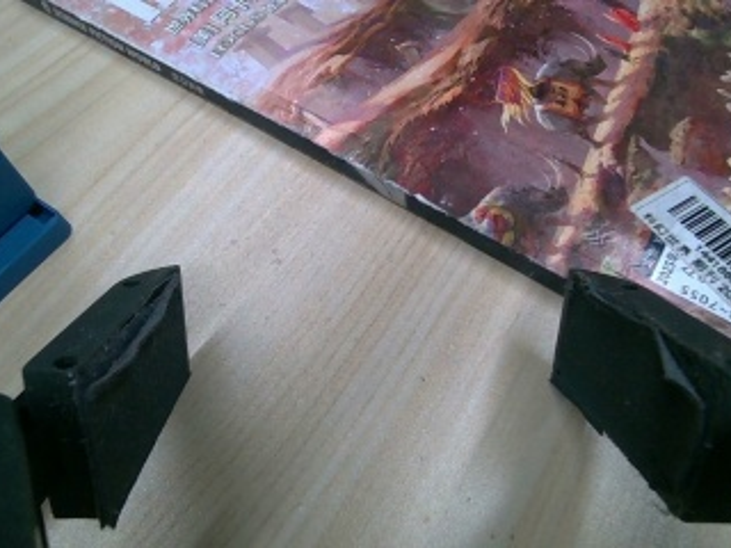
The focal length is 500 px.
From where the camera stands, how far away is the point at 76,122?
0.420 feet

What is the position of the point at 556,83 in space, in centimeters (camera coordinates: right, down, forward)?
(5.2, -5.3, 14.0)

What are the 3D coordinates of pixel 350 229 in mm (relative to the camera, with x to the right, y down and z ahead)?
(-4, -10, 117)

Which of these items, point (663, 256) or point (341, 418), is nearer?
point (341, 418)

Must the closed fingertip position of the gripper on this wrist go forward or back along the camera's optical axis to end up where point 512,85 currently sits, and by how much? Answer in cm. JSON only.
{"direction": "forward", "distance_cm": 2.5}

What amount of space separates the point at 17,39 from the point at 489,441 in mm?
172

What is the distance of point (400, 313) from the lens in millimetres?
107

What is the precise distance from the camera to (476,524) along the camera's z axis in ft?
0.289

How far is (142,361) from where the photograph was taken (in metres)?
0.067

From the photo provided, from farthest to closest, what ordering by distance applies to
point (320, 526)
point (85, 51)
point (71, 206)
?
1. point (85, 51)
2. point (71, 206)
3. point (320, 526)

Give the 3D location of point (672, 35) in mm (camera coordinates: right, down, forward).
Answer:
(90, -70, 152)

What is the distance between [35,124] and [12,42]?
0.125 feet

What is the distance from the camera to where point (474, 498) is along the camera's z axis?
0.296 ft

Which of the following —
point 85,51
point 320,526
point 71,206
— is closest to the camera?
point 320,526

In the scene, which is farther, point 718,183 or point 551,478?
point 718,183

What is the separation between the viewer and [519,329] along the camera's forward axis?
0.107 meters

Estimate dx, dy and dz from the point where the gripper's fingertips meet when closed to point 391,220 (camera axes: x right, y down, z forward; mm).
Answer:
(5, -20, 6)

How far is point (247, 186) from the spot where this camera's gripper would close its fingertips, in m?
0.043

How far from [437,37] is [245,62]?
2.21 inches

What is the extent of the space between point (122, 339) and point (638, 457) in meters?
0.076

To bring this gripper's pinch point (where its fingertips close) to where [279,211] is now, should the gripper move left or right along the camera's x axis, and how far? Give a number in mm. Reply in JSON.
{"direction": "left", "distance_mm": 22}

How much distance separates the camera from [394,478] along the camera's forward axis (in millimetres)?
91

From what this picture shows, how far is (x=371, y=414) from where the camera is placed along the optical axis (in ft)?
0.315

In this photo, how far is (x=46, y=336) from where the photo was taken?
0.324 ft

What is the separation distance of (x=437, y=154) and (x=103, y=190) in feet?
0.274

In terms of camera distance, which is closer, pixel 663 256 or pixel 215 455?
pixel 215 455

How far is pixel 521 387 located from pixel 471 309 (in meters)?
0.019
